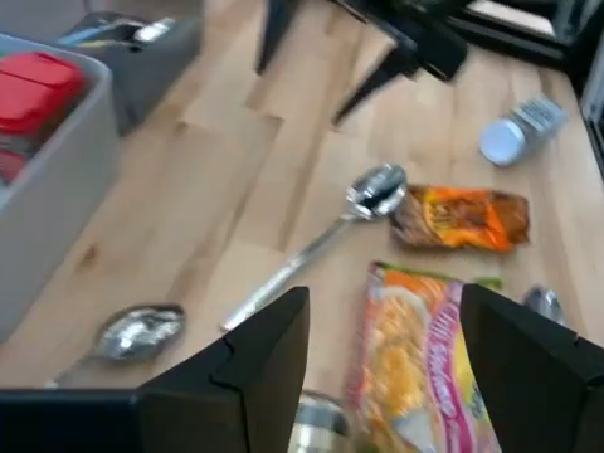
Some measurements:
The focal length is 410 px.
Question: If the red-lidded box at 16,101 gets towed away from the middle of the image, which side goes first, left or right?
Answer: Left

Question: If the gripper must move toward the small jar at 515,136, should it shift right or left in the camera image?
Answer: Right

Question: Suppose the image is mirrored across its horizontal midline. Is the red-lidded box at 16,101 then right or left of centre?
Answer: Left

Question: When adding a border on one side to centre the light grey bin at 11,225, which side gets the border, left or right?
Answer: Left

